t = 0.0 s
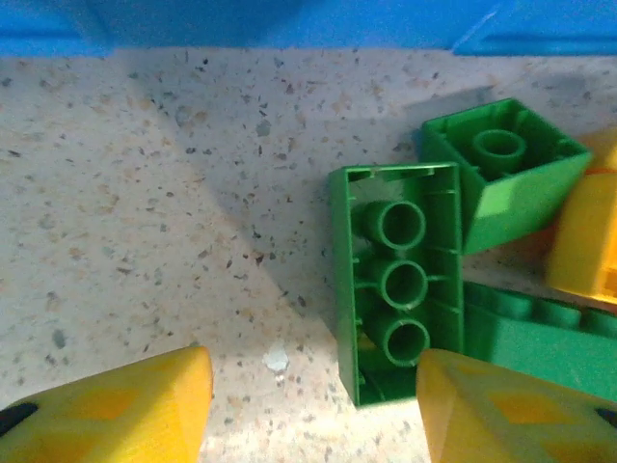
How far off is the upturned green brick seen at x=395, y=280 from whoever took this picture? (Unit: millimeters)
109mm.

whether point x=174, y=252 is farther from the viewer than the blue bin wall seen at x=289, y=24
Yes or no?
Yes.

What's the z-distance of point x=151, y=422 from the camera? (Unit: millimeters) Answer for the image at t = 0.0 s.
62mm.

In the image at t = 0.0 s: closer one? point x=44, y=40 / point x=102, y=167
Point x=44, y=40.

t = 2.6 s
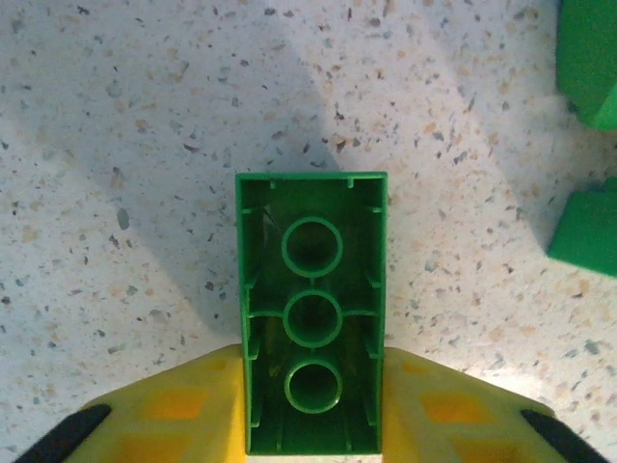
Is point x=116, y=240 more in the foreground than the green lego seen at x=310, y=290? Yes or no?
No.

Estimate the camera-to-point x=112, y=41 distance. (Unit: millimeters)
95mm.

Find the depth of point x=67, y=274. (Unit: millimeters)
103mm.

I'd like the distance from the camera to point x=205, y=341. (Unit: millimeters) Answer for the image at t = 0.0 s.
114mm.

